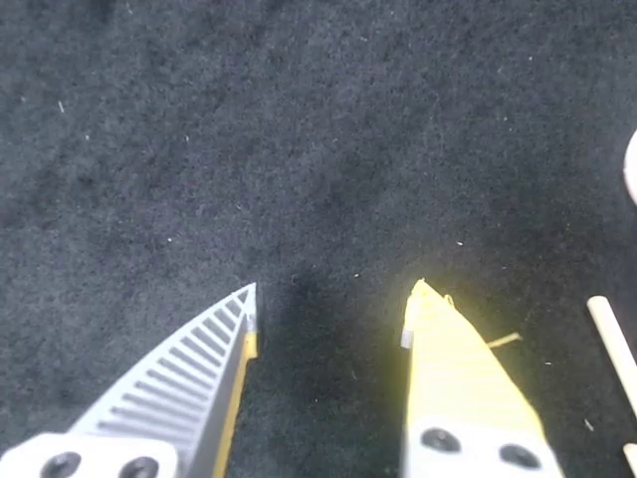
<question>The spot at pixel (x=156, y=451) is how far from the camera?</question>
<answer>From the viewpoint of this photo, the spot at pixel (x=156, y=451) is 6.8 cm away.</answer>
<question>How far is the spot at pixel (x=156, y=451) to the spot at pixel (x=106, y=127)?</question>
<answer>The straight-line distance between the spot at pixel (x=156, y=451) and the spot at pixel (x=106, y=127) is 10.4 cm.</answer>
<question>I need to know if the spot at pixel (x=156, y=64) is closer than 30 cm to the camera. (yes/no)</question>
<answer>yes</answer>
<question>what's the real distance the spot at pixel (x=470, y=214) to the spot at pixel (x=591, y=360)</question>
<answer>Taking depth into account, the spot at pixel (x=470, y=214) and the spot at pixel (x=591, y=360) are 6.0 cm apart.</answer>
<question>The spot at pixel (x=106, y=127) closer than 5.7 cm to the lens? (yes/no)</question>
<answer>no</answer>
